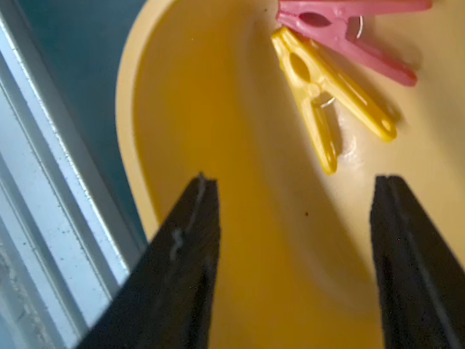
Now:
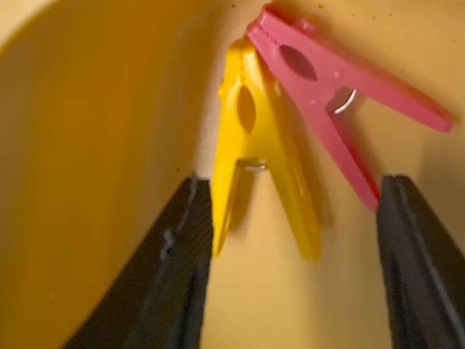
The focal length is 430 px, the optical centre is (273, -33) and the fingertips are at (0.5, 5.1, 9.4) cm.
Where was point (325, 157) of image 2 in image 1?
[367, 69]
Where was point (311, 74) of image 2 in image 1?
[326, 22]
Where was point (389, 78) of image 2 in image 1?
out of view
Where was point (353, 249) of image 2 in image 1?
[420, 120]
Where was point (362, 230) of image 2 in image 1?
[418, 104]
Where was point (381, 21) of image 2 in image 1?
out of view
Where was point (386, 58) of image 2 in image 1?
out of view
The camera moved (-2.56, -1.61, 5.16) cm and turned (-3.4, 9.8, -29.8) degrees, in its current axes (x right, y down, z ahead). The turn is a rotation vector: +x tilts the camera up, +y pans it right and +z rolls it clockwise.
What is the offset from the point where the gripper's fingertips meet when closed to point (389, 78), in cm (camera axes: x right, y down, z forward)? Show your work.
Same point in image 1: out of view, so can't triangulate
Estimated depth ≈ 12.3 cm
Right of the camera ≈ 3.3 cm
Down from the camera ≈ 2.9 cm
Offset = (right, down, depth) - fingertips = (3.3, 2.9, 12.3) - (0.5, 5.1, 9.4) = (2.8, -2.2, 2.9) cm
Is that point where the fingertips would close? no
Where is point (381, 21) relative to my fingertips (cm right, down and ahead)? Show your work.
Same point in image 1: out of view, so can't triangulate
Estimated depth ≈ 12.3 cm
Right of the camera = (x - centre x) * depth / focal length = (381 - 273) * 12.3 / 430 = 3.1 cm
Down from the camera = (y - centre y) * depth / focal length = (21 - (-33)) * 12.3 / 430 = 1.5 cm
Offset = (right, down, depth) - fingertips = (3.1, 1.5, 12.3) - (0.5, 5.1, 9.4) = (2.6, -3.6, 2.9) cm
Is that point where the fingertips would close? no
